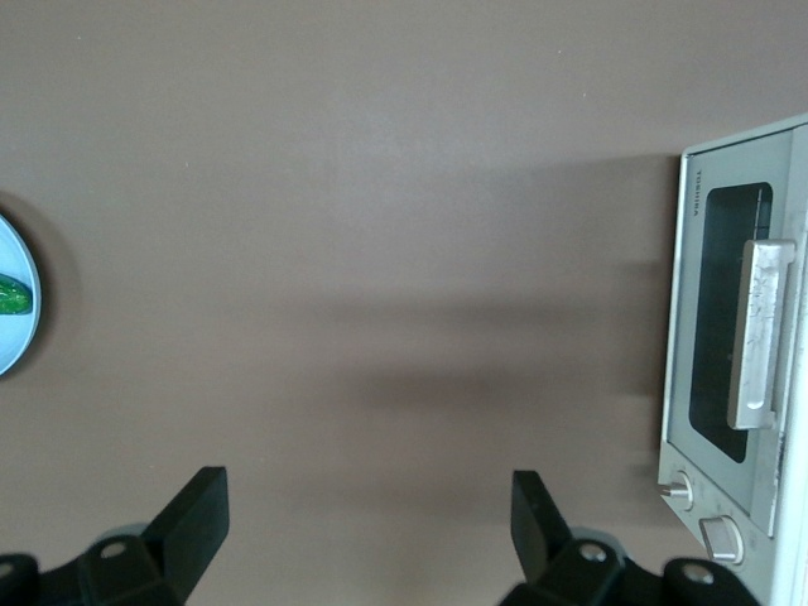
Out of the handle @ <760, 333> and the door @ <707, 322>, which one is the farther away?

the door

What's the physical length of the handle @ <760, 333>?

approx. 13.6 cm

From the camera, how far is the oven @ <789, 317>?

approx. 32.2 cm

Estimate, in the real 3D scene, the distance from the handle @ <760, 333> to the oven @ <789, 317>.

approx. 2.0 cm

